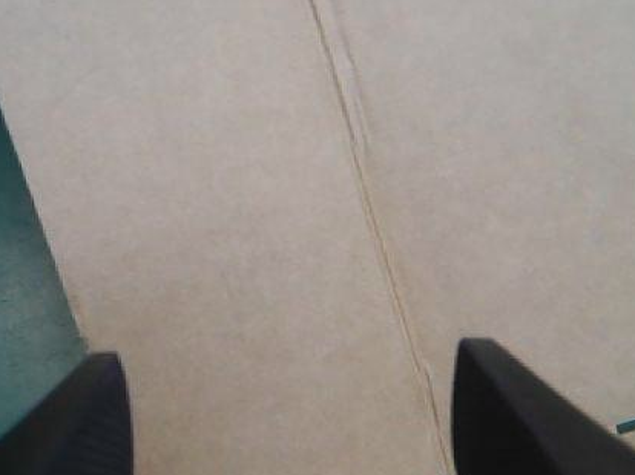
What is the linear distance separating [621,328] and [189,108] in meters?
0.16

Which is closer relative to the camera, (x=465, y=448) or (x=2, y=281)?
(x=465, y=448)

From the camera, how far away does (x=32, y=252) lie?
25.7cm

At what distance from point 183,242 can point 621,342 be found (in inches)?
5.97

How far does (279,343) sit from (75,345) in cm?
7.1

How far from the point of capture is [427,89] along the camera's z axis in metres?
0.25

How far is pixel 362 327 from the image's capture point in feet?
0.86

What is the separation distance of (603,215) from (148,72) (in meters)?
0.16

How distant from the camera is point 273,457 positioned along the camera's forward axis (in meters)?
0.27

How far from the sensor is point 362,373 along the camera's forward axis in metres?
0.26

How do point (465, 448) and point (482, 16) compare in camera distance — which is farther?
point (482, 16)

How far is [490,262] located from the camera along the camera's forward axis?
25.9 cm

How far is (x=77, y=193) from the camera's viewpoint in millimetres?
254

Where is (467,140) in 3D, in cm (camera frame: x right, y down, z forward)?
(4.9, -3.2, 25.3)

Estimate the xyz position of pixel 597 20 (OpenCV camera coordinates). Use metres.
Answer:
(0.090, -0.070, 0.248)

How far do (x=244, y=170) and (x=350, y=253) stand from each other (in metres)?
0.05

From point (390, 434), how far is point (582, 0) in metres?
0.16

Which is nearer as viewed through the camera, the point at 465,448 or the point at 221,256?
the point at 465,448

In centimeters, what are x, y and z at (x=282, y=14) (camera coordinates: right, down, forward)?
(-1.1, -7.4, 24.6)

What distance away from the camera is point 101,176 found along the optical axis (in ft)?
0.83

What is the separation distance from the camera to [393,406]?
0.27 m
